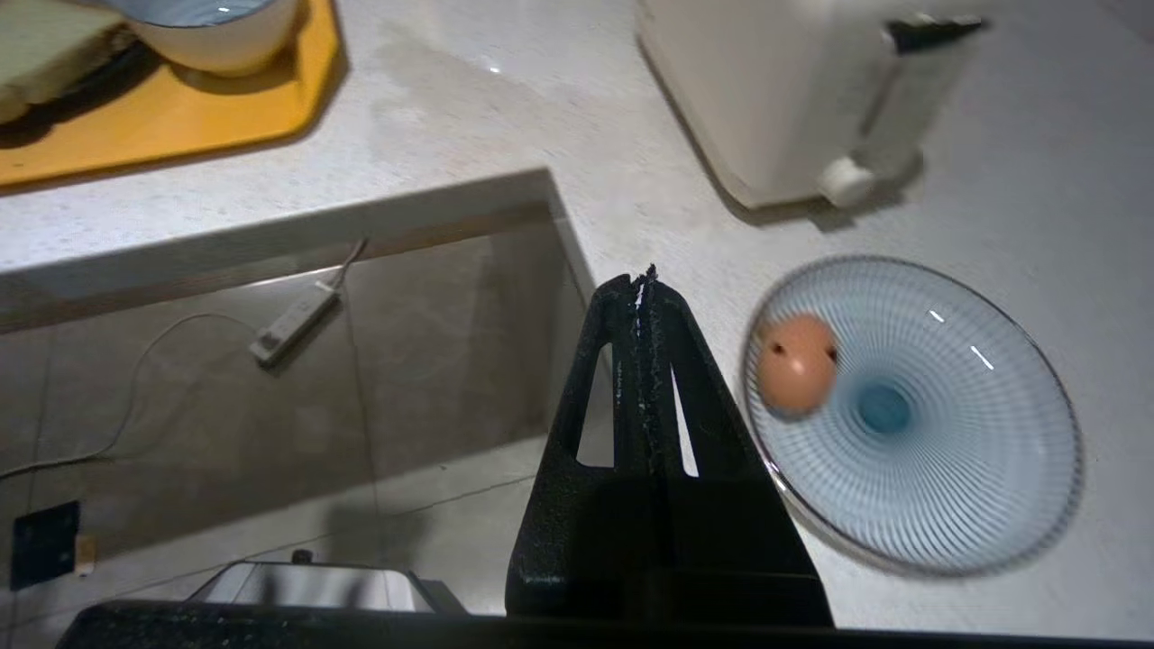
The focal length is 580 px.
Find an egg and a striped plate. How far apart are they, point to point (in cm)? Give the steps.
Egg: pixel (794, 363), depth ≈ 30.4 cm
Striped plate: pixel (957, 469), depth ≈ 31.5 cm
Gap across the image ≈ 11.0 cm
Depth gap = 31.5 - 30.4 = 1.1 cm
Total distance = √(gap across the image² + depth gap²) = √(11.0² + 1.1²) = 11.1 cm
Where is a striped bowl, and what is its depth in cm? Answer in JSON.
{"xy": [220, 31], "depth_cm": 38.2}
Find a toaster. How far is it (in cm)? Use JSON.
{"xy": [785, 98], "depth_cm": 31.5}
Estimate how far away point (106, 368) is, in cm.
120.5
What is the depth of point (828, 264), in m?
0.355
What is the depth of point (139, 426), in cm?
114.4
